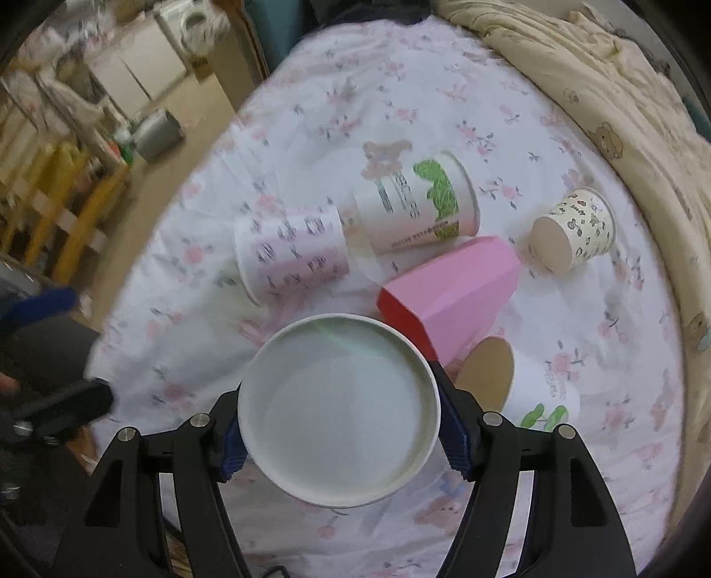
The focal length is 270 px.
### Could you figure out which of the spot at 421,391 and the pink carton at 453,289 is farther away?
pink carton at 453,289

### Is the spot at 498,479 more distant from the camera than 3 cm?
yes

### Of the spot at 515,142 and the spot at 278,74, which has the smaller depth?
spot at 515,142

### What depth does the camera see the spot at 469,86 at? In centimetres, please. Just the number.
28

